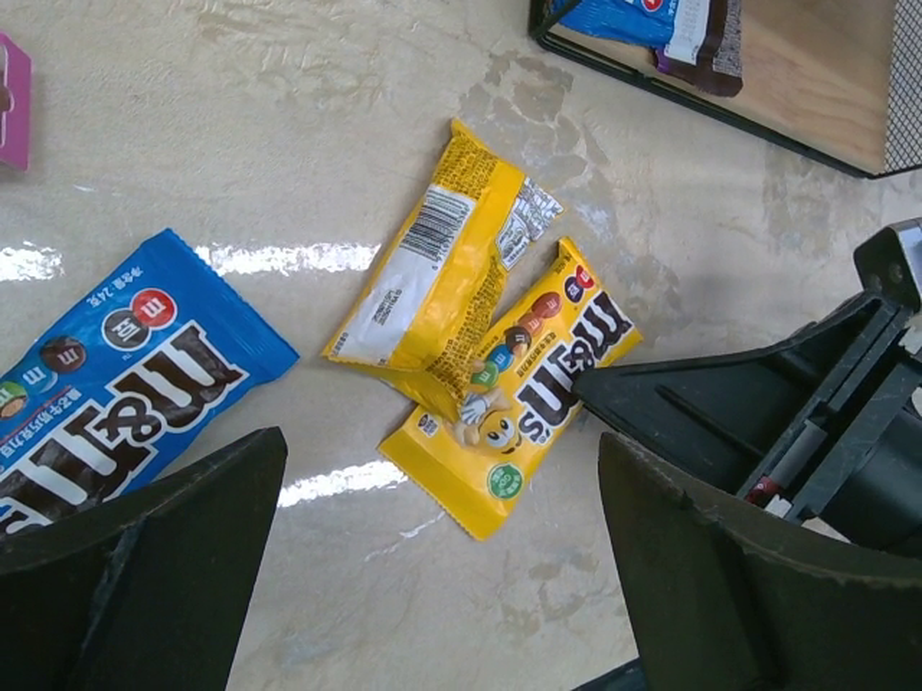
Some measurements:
What's the fingertip-to-target distance if the target is the blue packet at (x=162, y=349) in cm? Return JSON. Answer: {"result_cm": 10.4}
